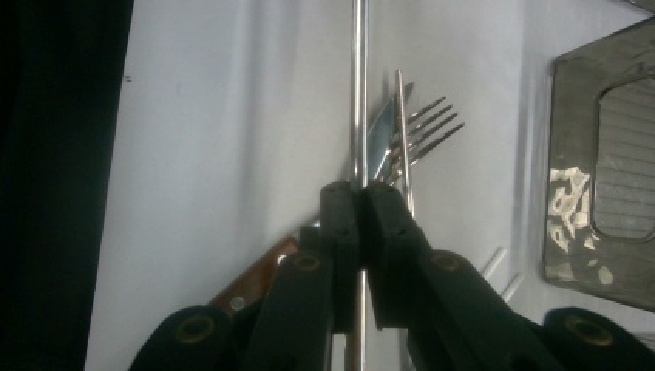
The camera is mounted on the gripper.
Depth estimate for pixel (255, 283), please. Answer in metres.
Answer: 0.149 m
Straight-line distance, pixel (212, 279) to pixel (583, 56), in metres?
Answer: 0.244 m
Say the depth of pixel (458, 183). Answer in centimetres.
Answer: 19.6 cm
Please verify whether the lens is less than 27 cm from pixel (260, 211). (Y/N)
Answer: Y
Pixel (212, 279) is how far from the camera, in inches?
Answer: 6.0 in
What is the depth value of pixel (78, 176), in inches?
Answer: 5.5 in
